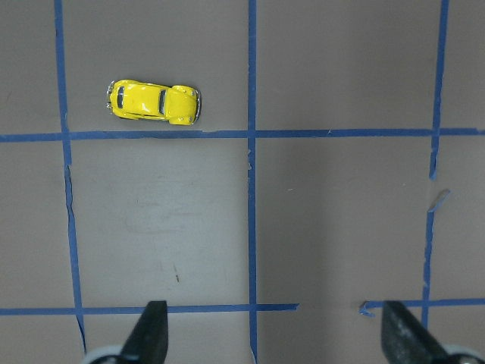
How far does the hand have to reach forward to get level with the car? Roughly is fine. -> 267 mm
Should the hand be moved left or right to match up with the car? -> Left
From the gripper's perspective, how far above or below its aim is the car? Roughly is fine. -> Up by 125 mm
